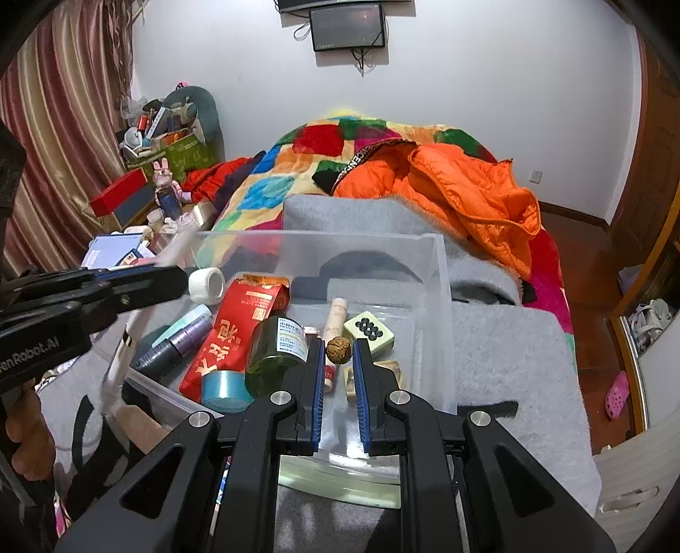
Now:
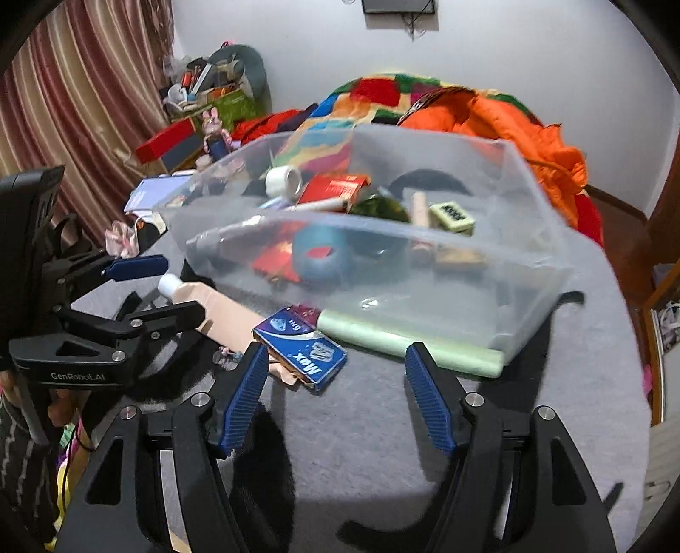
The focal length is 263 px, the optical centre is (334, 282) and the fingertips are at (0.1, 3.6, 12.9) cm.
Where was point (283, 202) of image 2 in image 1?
[204, 314]
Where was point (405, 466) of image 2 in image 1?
out of view
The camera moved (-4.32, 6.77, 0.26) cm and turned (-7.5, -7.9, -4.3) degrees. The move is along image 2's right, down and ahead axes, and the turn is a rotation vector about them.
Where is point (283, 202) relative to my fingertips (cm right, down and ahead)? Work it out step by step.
Same point in image 1: (204, 314)
Lens distortion: too large to triangulate
Depth ≈ 24.7 cm
Right of the camera ≈ -5.0 cm
Down from the camera ≈ -7.9 cm
Offset = (right, down, depth) − fingertips = (-5.0, -7.9, 24.7) − (0.1, 3.6, 12.9) = (-5.1, -11.5, 11.8) cm
Would the fingertips close on that exact spot? no
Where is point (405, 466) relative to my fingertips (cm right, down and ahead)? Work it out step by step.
Same point in image 1: out of view, so can't triangulate
Depth ≈ 9.9 cm
Right of the camera ≈ 3.3 cm
Down from the camera ≈ 8.7 cm
Offset = (right, down, depth) − fingertips = (3.3, 8.7, 9.9) − (0.1, 3.6, 12.9) = (3.2, 5.1, -3.0) cm
Would the fingertips close on that exact spot? no
